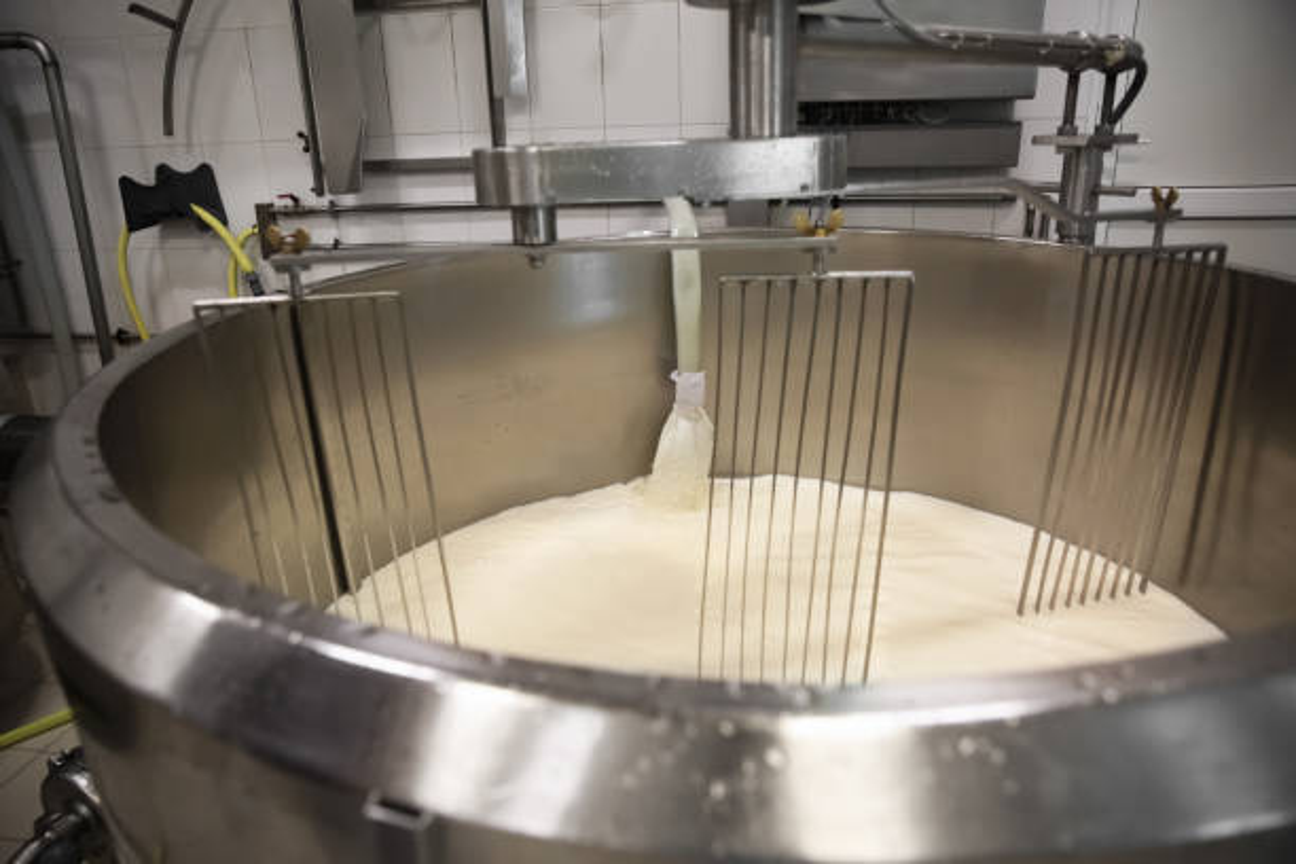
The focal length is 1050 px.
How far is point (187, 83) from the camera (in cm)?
272.1
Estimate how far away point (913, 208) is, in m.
2.596
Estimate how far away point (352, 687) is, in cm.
79.6
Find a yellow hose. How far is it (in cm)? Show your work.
Location: (128, 282)
Edge pixels: (121, 227), (140, 337)
Size in pixels = √((140 − 121)² + (337 − 227)²) = 112 px
Actual size ≈ 30.1 cm
Distance from the camera = focal length × actual size / size in pixels = 1050 × 30.1 / 112 = 282.2 cm
